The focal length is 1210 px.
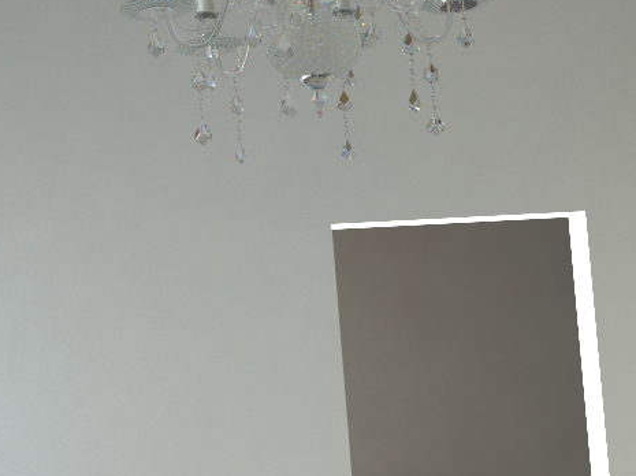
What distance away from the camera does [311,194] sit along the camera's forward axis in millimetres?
4056

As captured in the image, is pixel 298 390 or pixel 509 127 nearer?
pixel 298 390

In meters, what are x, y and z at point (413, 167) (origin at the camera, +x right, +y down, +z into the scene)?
(0.32, -0.23, 4.17)

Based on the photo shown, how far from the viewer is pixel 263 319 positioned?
3.95 metres

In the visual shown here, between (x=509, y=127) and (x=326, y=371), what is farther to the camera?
(x=509, y=127)

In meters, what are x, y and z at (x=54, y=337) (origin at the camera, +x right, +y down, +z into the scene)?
(-0.83, 0.31, 3.76)

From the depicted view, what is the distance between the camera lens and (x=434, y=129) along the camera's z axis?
6.90ft

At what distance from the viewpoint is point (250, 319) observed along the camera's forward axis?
3.94 meters

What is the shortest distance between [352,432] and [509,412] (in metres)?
0.78

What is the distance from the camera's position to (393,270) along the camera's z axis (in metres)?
5.82

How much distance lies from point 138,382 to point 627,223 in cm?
178

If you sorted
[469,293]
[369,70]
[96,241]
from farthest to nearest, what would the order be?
[469,293], [369,70], [96,241]

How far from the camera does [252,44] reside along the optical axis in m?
2.04

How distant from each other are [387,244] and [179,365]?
215 cm

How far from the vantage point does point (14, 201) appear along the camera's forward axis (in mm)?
3790

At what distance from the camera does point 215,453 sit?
3849mm

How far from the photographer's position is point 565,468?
5.92m

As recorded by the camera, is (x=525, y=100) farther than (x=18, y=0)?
Yes

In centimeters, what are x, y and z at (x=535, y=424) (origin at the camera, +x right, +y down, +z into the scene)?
(104, 90, 591)

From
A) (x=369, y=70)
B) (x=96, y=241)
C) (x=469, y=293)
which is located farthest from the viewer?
(x=469, y=293)

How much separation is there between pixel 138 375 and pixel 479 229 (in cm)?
257

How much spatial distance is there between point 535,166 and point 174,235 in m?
1.28

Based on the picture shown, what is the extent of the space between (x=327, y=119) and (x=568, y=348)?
2.41m
